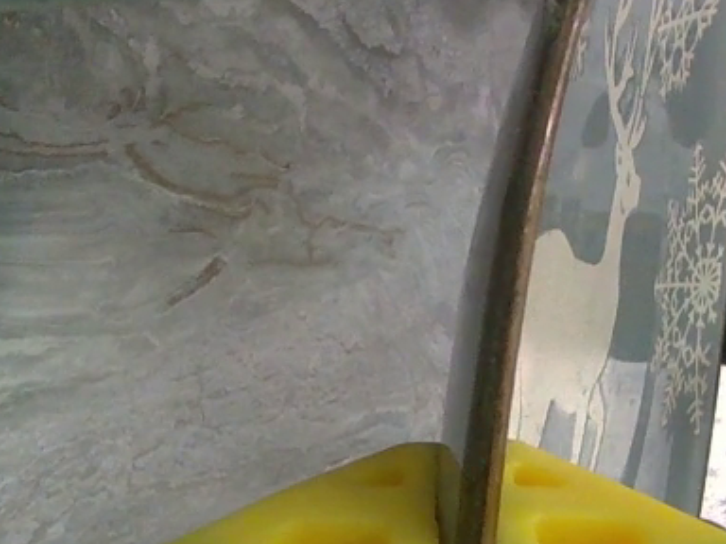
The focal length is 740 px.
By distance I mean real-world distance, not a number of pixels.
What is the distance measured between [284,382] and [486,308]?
23.1 centimetres

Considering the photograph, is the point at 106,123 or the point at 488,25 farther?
the point at 488,25

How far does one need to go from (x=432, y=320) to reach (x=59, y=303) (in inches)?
7.54

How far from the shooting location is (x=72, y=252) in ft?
0.688

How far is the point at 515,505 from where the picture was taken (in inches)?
2.88

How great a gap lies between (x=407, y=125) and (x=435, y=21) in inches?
2.02

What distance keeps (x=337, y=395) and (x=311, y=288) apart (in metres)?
0.051

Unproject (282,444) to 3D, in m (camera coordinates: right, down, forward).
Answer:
(-0.029, 0.064, 0.291)

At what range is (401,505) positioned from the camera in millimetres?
75

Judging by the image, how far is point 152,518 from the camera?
0.811ft

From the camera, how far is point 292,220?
27.5 cm

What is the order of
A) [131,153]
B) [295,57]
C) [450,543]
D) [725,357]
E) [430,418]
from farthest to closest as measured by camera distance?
[430,418]
[725,357]
[295,57]
[131,153]
[450,543]

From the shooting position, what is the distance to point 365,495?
0.077m

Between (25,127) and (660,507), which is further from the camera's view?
(25,127)

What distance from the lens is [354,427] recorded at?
1.068 ft

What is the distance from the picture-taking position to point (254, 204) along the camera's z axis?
0.850ft

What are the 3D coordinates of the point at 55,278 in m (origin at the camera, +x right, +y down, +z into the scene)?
(-0.081, 0.001, 0.208)

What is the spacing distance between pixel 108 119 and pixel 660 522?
185mm

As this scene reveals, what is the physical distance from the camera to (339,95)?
28.5 centimetres

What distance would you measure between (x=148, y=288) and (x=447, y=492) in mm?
178

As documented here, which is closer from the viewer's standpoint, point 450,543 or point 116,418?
point 450,543

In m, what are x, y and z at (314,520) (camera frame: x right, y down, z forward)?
(-0.004, 0.023, 0.074)

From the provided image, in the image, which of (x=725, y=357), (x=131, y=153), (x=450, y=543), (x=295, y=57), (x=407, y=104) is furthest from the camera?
(x=407, y=104)
